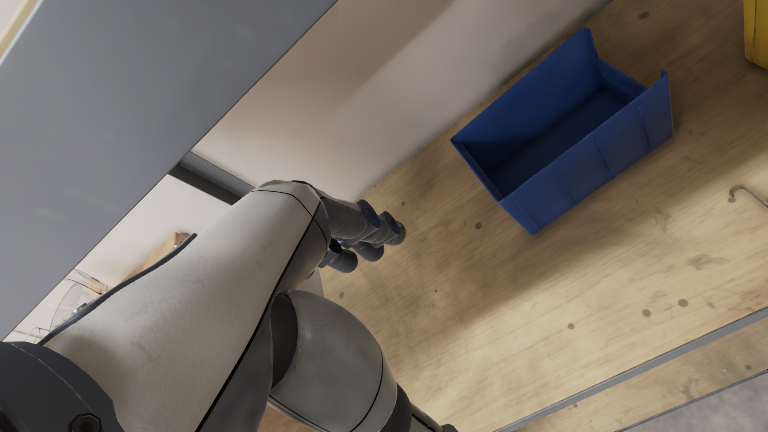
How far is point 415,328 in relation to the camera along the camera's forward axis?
0.656 metres

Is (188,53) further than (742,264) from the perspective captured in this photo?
No

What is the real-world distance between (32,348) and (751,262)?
23.18 inches

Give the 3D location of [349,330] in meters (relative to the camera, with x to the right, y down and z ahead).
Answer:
(-0.009, 0.029, 0.103)

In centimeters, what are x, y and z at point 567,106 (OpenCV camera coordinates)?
(29.0, -17.3, 63.6)

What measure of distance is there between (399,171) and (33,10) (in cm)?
76.6

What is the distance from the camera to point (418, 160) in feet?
2.672

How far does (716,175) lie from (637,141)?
96 mm

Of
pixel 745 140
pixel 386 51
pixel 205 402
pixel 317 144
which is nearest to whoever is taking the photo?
pixel 205 402

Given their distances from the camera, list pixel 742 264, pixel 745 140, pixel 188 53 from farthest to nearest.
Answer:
pixel 745 140, pixel 742 264, pixel 188 53

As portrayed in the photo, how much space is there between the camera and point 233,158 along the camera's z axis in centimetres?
73.1

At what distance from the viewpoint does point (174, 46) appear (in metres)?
0.088

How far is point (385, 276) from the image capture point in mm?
741

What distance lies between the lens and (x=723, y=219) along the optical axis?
1.533 feet

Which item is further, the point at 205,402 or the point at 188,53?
the point at 188,53

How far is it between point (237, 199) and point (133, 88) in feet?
2.379

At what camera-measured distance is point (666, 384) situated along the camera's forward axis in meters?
0.878

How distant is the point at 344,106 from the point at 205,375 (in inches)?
26.73

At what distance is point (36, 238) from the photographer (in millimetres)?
116

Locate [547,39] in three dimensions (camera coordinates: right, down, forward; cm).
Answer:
(29.3, -31.6, 72.0)

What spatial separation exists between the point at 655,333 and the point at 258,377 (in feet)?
1.703

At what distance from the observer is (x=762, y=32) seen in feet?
1.526

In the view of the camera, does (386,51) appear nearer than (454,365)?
No
